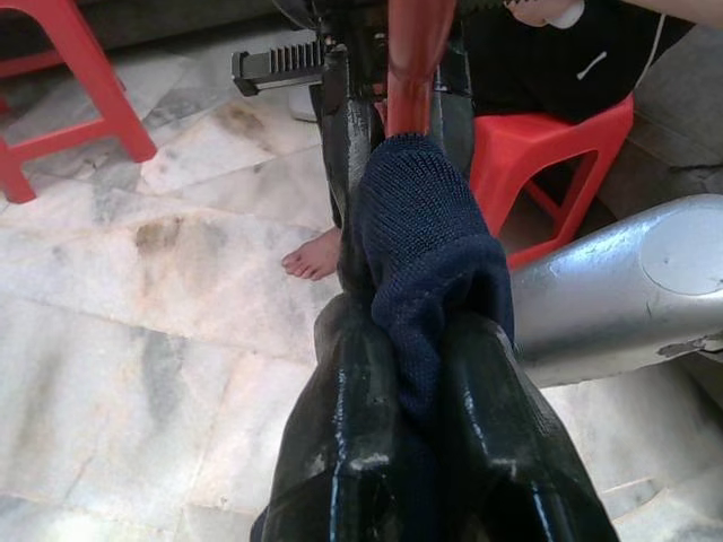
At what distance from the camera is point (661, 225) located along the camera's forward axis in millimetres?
250

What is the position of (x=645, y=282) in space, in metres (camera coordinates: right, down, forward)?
(0.152, 0.005, 0.245)

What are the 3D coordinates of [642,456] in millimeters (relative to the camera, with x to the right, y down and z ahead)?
(476, 315, 776)

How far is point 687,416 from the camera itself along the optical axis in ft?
2.722

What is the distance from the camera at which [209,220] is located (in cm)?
98.5

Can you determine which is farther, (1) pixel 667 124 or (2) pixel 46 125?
(2) pixel 46 125

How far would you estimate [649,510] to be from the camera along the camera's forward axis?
72.4cm

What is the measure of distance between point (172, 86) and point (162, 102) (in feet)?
0.216

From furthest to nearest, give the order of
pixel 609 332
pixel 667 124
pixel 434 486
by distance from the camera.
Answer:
pixel 667 124, pixel 609 332, pixel 434 486

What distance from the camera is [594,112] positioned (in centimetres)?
59.7

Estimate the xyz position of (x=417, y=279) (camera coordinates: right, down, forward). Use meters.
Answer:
(0.008, 0.001, 0.070)

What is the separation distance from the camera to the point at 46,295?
0.861m

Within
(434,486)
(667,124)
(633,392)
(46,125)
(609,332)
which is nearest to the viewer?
(434,486)

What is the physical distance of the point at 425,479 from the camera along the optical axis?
64 mm

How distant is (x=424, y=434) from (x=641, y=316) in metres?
0.230

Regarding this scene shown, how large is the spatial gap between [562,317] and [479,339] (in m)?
0.231

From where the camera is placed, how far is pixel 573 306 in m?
0.271

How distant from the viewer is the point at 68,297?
861 millimetres

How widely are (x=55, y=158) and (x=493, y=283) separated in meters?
1.210

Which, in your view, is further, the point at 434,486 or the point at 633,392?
the point at 633,392

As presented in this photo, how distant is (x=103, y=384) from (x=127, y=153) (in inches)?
21.49

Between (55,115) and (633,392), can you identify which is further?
(55,115)

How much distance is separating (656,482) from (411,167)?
903 mm
